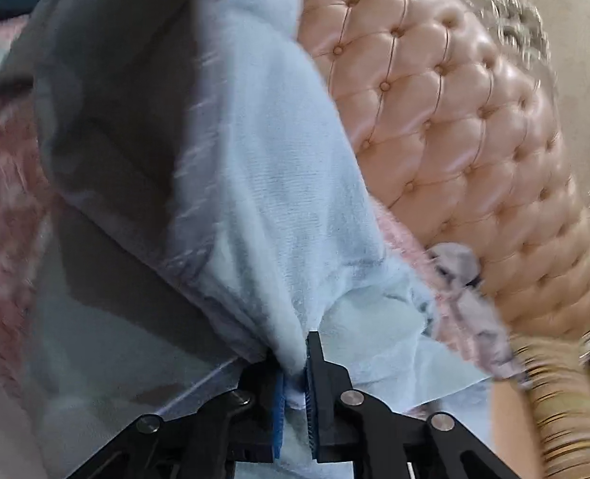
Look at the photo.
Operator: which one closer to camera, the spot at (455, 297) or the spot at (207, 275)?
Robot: the spot at (207, 275)
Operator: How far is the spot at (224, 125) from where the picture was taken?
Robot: about 0.082 m
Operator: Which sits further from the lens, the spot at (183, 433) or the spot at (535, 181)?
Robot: the spot at (535, 181)
